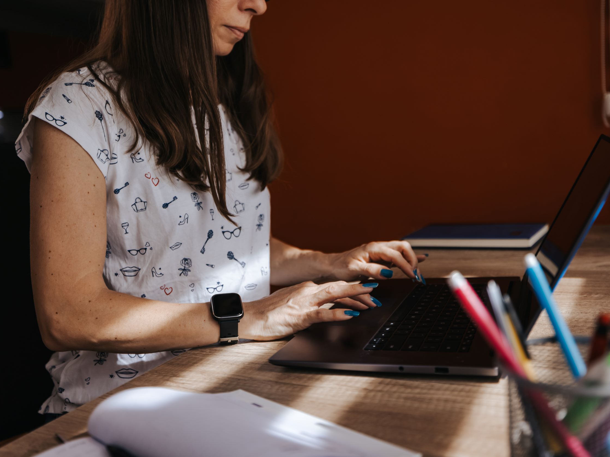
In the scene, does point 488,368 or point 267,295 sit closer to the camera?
point 488,368

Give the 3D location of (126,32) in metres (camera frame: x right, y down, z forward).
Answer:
(-0.33, -0.37, 1.00)

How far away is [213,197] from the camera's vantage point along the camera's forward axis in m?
1.07

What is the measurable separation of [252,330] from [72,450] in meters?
0.34

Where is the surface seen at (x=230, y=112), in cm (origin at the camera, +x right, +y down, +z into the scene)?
(-18, -28, 129)

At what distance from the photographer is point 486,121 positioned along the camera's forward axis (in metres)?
1.63

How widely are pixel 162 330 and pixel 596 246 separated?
98 cm

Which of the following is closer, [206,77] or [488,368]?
[488,368]

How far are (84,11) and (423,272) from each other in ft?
3.52

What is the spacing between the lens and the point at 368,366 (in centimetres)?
62

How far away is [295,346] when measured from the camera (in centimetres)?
73

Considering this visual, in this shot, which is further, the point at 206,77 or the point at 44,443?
the point at 206,77

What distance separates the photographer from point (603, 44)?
1.45m

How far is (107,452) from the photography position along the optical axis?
515 millimetres

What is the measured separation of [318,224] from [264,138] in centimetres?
68

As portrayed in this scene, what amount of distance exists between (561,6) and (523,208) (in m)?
0.58

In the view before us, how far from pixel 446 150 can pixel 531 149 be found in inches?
10.0

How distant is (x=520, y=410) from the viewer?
1.33 feet

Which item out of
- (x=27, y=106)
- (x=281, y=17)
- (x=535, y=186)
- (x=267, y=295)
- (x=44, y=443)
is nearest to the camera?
(x=44, y=443)

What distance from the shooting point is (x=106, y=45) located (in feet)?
3.41

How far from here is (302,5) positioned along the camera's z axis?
1834 millimetres

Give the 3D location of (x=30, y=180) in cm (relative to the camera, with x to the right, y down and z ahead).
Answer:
(-46, -8, 90)

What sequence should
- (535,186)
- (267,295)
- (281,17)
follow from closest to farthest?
(267,295) → (535,186) → (281,17)
